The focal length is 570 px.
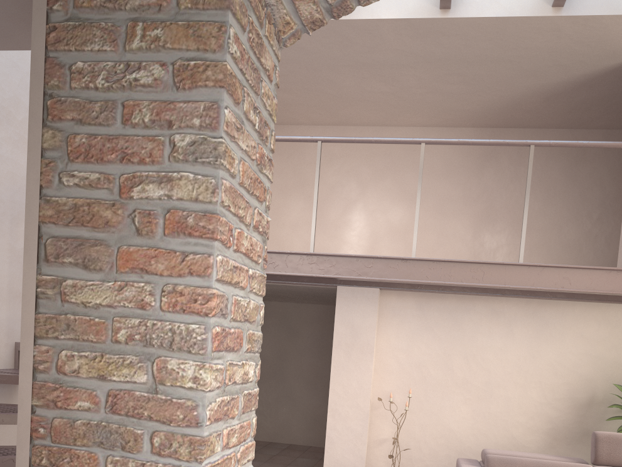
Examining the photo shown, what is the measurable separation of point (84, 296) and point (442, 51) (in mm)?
5250

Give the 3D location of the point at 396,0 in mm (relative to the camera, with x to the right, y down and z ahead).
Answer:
(738, -1897, 5494)

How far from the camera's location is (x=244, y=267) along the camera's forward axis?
1.43 metres

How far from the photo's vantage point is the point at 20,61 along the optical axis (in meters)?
4.24

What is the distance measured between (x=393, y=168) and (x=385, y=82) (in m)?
1.30

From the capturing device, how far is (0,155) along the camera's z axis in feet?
13.0

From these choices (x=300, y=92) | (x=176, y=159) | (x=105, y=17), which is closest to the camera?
(x=176, y=159)

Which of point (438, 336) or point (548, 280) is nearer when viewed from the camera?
point (548, 280)

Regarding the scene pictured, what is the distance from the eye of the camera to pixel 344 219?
763cm

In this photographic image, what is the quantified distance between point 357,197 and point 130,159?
6.42 metres

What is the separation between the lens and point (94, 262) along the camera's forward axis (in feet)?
4.24

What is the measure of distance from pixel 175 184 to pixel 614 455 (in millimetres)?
4139

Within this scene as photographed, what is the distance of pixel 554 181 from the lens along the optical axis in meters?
7.22

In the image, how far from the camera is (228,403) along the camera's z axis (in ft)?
4.32

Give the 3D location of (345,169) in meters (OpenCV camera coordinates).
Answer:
(0.45, -0.78, 7.76)

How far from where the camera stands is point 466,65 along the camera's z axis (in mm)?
6102

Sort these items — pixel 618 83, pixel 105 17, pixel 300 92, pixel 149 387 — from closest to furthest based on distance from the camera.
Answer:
pixel 149 387 < pixel 105 17 < pixel 618 83 < pixel 300 92

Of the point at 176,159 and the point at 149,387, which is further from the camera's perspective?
the point at 176,159

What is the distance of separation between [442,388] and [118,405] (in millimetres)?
4491

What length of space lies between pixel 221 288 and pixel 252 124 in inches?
16.9

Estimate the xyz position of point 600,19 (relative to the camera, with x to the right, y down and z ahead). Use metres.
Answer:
(2.37, -1.68, 5.18)

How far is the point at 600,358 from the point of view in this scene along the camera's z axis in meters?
5.03

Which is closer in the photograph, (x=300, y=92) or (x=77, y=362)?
(x=77, y=362)
